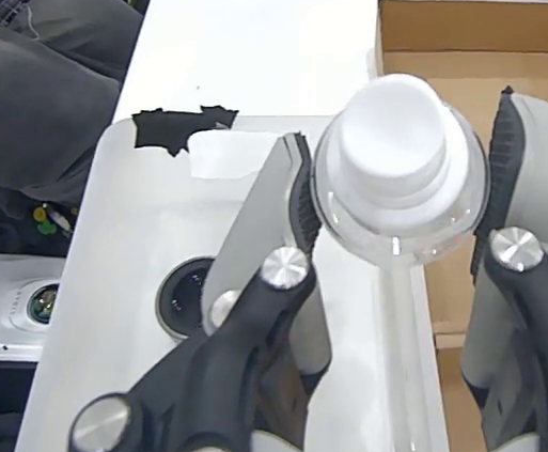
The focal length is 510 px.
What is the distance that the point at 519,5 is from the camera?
43.8 centimetres

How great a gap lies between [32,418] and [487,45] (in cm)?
46.8

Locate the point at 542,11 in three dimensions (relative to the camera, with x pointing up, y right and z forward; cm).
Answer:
(21.2, 25.8, 44.0)

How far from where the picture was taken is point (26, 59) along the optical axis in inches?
23.59

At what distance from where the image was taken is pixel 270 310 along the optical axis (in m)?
0.088

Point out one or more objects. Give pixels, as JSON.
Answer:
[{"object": "cap", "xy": [398, 177]}]

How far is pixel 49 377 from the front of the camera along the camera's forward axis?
0.298m

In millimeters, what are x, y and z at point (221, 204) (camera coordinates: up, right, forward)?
(19, -43, 440)

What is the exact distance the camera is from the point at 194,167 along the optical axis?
40.0 centimetres

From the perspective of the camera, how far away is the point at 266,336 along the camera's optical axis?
8.5 cm

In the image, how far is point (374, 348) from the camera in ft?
1.225

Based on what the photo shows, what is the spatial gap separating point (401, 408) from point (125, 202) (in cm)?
26.0

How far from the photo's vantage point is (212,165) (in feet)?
1.304

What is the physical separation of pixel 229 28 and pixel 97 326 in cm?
31.3
